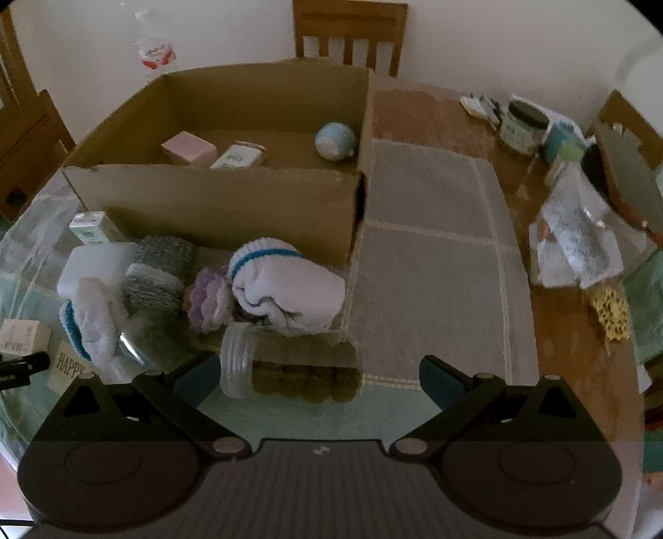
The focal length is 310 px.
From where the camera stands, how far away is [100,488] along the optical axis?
3.3cm

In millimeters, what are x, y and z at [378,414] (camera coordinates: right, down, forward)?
(37, 93, 203)

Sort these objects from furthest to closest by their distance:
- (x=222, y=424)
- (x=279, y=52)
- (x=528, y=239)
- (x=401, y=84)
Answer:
(x=279, y=52) > (x=401, y=84) > (x=528, y=239) > (x=222, y=424)

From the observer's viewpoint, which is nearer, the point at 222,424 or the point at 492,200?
the point at 222,424

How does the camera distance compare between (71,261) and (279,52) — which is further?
(279,52)

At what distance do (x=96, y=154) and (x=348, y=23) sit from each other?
3.176 feet

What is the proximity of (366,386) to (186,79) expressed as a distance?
42.5 centimetres

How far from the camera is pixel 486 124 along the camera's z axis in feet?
1.45

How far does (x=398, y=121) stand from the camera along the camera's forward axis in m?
0.42

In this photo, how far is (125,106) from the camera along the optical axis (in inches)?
10.44

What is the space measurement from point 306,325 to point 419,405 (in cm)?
10.2

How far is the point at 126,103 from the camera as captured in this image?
264 mm

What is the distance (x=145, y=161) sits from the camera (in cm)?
33.4

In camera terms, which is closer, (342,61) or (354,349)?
(354,349)

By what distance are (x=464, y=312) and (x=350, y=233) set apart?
0.12 metres

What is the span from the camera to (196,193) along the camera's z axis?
21.0 cm

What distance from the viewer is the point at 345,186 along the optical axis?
18.8 cm

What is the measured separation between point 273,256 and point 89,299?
148 mm

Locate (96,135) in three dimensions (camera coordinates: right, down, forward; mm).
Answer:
(-251, -161, 236)

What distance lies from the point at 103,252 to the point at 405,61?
3.622ft

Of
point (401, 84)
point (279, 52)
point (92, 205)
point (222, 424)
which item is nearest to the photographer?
point (222, 424)

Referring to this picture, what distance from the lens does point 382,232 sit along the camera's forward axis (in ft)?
0.96

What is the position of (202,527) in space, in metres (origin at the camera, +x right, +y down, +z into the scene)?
(-0.018, 0.036, 0.032)
